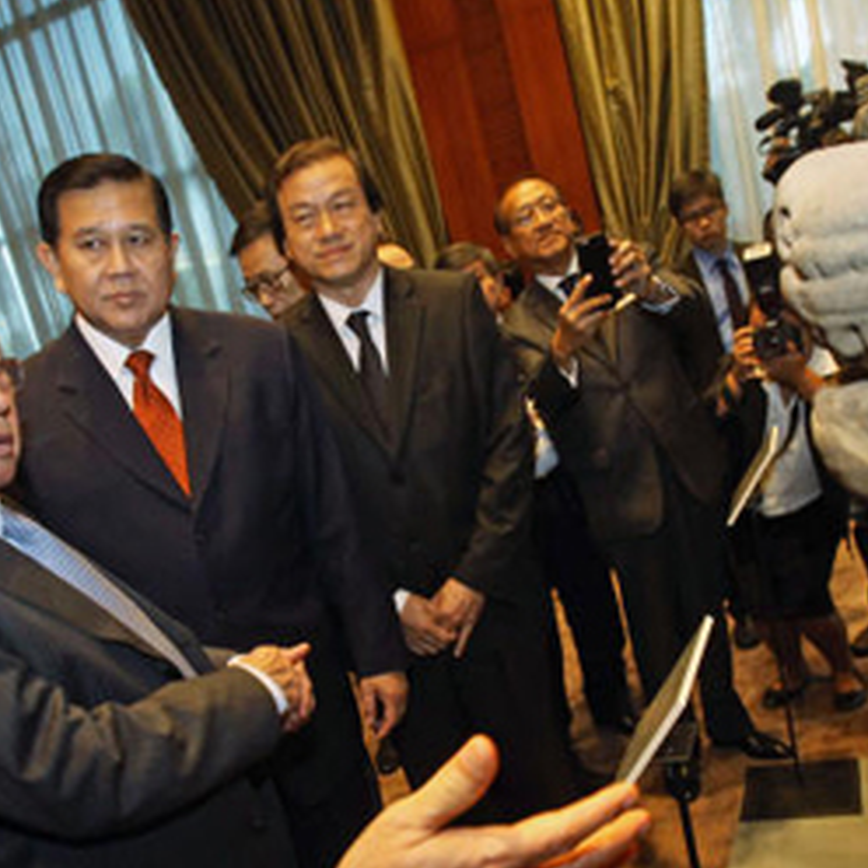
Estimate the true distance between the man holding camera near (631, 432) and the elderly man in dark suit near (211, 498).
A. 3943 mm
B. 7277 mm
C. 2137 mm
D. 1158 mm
D
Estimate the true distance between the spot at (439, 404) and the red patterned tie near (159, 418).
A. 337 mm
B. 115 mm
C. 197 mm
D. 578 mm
D
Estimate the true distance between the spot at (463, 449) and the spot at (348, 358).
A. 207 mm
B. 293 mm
B
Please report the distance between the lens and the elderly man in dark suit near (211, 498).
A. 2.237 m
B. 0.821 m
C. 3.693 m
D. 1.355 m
A
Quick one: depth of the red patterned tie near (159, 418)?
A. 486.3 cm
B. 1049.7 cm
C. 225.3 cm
C
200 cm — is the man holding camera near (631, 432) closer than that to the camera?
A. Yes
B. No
B
